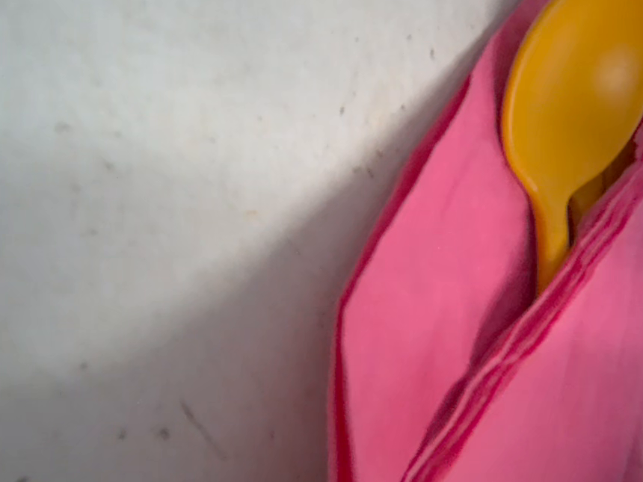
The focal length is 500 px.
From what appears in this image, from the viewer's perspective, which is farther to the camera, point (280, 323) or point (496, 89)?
point (496, 89)

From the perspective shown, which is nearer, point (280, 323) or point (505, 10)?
point (280, 323)

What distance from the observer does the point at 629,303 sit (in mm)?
125

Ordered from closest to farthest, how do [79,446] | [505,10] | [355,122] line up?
[79,446], [355,122], [505,10]

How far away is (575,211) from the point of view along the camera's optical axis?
11.3 cm

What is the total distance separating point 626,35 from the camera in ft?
0.343

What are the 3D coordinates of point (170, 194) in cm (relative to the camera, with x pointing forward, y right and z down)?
(7.1, -2.1, -0.6)

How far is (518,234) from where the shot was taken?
4.32 inches

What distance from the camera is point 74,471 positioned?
0.216 feet

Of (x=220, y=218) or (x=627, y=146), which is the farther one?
(x=627, y=146)

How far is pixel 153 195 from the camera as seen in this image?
0.070 meters

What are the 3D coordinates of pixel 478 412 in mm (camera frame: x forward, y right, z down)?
(102, 33, 34)

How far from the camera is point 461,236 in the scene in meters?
0.100

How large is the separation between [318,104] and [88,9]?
0.034 meters

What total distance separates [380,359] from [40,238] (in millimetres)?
56

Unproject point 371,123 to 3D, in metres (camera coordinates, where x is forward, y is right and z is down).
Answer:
(0.091, 0.009, -0.019)

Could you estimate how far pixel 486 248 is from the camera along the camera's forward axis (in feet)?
0.343

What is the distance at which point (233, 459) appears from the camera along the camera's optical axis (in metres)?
0.079

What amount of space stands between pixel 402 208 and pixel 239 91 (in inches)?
1.35

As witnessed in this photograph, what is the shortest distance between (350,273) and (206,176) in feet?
0.099

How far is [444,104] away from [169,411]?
0.073 metres

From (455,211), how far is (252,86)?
0.045 meters

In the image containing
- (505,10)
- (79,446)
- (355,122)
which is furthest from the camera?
(505,10)
